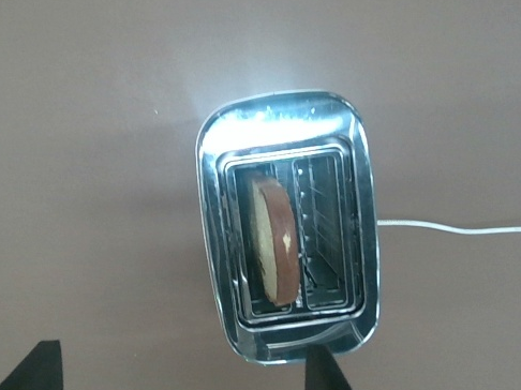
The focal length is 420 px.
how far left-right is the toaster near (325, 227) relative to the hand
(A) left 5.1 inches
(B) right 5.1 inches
(B) right 5.1 inches
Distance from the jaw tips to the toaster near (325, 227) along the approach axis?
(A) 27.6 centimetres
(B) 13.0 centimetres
(A) 27.6 centimetres
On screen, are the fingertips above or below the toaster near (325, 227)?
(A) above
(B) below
(B) below
